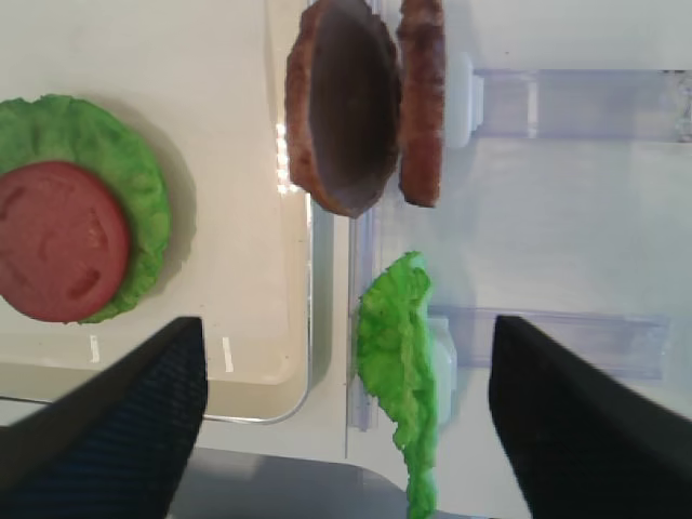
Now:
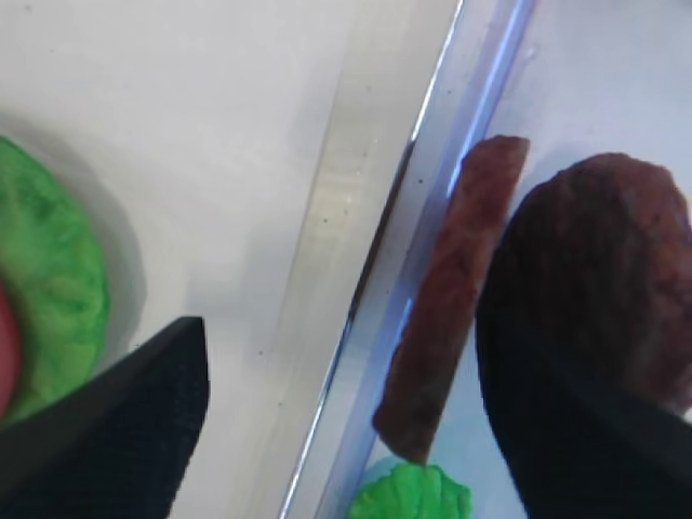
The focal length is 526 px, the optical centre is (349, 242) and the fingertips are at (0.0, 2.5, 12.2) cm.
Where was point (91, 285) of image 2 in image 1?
[151, 175]
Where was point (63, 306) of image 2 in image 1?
[141, 193]
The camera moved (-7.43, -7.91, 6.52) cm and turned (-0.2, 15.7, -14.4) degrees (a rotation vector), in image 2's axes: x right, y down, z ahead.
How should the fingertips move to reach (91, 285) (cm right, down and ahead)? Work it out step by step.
In image 1: (151, 175)
Lens distortion: small
Without the rotation = (151, 175) rotated by (0.2, -15.7, 14.4) degrees = (-7, 88)
Shift in y = 88 - 285 = -197 px
Pixels from centre = 88 - 242 = -154 px
Depth = (focal length · move down - pixels from centre · move ahead) / shift = (526 · (-7.91) - (-154) · 6.52) / (-197) = (-4160.66 - (-1004.08)) / (-197) = -3156.58 / (-197) = 16.0 cm
Right of the camera = (x - centre x) · depth / focal length = (91 - 349) · 16.0 / 526 = -7.8 cm
Down from the camera = (y - centre y) · depth / focal length = (285 - 242) · 16.0 / 526 = 1.3 cm
Offset = (right, down, depth) - fingertips = (-7.8, 1.3, 16.0) - (0.0, 2.5, 12.2) = (-7.8, -1.2, 3.8) cm
Would the fingertips close on that exact spot? no
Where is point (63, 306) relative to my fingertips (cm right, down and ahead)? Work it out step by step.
In image 1: (141, 193)
Lens distortion: small
Without the rotation = (141, 193) rotated by (0.2, -15.7, 14.4) degrees = (-26, 105)
Shift in y = 105 - 306 = -201 px
Pixels from centre = 105 - 242 = -137 px
Depth = (focal length · move down - pixels from centre · move ahead) / shift = (526 · (-7.91) - (-137) · 6.52) / (-201) = (-4160.66 - (-893.24)) / (-201) = -3267.42 / (-201) = 16.3 cm
Right of the camera = (x - centre x) · depth / focal length = (63 - 349) · 16.3 / 526 = -8.9 cm
Down from the camera = (y - centre y) · depth / focal length = (306 - 242) · 16.3 / 526 = 2.0 cm
Offset = (right, down, depth) - fingertips = (-8.9, 2.0, 16.3) - (0.0, 2.5, 12.2) = (-8.9, -0.5, 4.1) cm
Would the fingertips close on that exact spot? no
